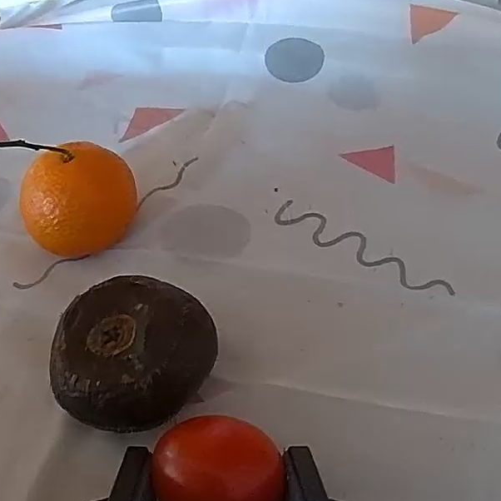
[INFO] the dark round fruit - width: 1.6 inches
[INFO] the cloth or the dark round fruit in front: the dark round fruit
[INFO] the tomato z-depth: 4.1 inches
